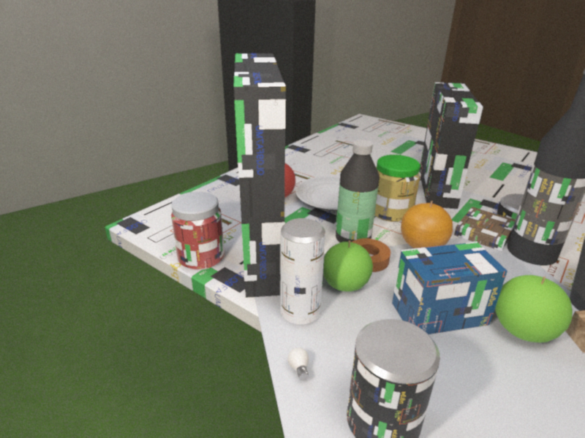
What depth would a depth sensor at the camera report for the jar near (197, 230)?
Looks like 60.8 centimetres.
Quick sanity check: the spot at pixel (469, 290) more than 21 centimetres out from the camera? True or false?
True
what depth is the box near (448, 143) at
76.6 centimetres, roughly.
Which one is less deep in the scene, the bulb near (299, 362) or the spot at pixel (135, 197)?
The bulb near (299, 362).
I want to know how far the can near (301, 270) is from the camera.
That's 50.2 centimetres.
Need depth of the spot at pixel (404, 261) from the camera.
I'd say 53.8 centimetres.
